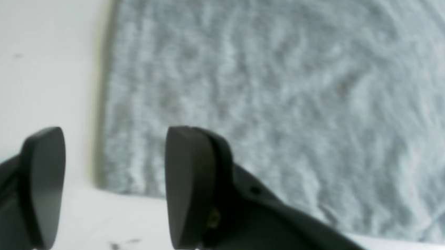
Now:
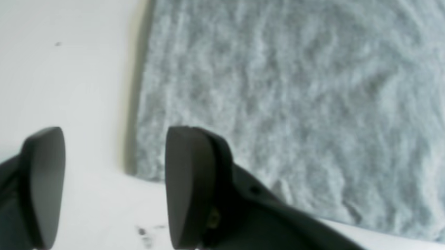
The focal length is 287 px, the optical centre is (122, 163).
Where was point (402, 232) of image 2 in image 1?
[381, 233]
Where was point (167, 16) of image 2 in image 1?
[131, 22]
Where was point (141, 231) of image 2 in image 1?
[114, 246]
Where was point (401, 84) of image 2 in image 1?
[375, 82]
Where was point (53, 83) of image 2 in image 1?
[14, 97]
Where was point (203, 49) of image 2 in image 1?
[170, 55]
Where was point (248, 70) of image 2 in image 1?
[218, 75]
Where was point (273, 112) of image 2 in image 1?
[245, 117]
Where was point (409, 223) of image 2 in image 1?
[388, 224]
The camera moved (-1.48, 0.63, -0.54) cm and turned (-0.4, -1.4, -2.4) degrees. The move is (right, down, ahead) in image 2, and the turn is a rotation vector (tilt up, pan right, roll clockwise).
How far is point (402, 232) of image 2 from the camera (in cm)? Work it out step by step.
In image 1: (381, 233)
Lens distortion: too large to triangulate
Estimated depth ≈ 20.2 cm
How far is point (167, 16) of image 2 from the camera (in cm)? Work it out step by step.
In image 1: (131, 22)
Lens distortion: small
With the camera's turn undone = (131, 22) rotated by (0.4, 1.4, 2.4) degrees = (144, 20)
Disparity in x = 144 − 167 = -23 px
Pixels from centre = 144 − 122 = 22 px
Depth = (focal length × move right − pixels from centre × move ahead) ÷ disparity = (287 × (-1.48) − 22 × (-0.54)) ÷ (-23) = (-424.76 − (-11.88)) ÷ (-23) = -412.88 ÷ (-23) = 18.0 cm
